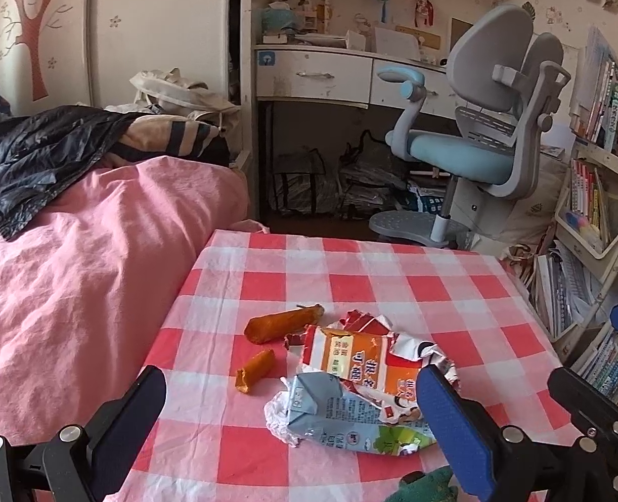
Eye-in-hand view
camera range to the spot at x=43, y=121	24.0 inches.
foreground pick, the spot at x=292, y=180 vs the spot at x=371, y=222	The spot at x=371, y=222.
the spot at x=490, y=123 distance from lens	25.8 inches.
